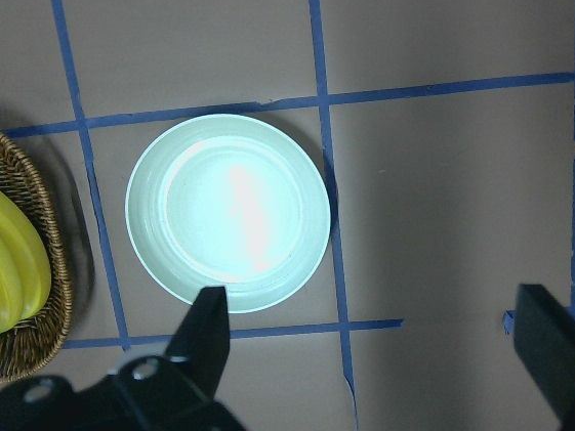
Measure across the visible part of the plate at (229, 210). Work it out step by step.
True span ~ 19.4 cm
Opposite edges: (128, 190), (328, 234)
Span in the image = sqrt((328 - 128)**2 + (234 - 190)**2) = 205 px
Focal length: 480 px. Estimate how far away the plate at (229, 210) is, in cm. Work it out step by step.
Distance from the camera = focal length * true span / span in the image = 480 * 19.4 / 205 = 45.4 cm
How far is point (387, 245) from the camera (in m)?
0.481
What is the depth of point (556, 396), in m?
0.118
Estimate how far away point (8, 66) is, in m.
0.452
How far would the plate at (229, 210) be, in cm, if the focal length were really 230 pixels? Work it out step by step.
Distance from the camera = focal length * true span / span in the image = 230 * 19.4 / 205 = 21.8 cm
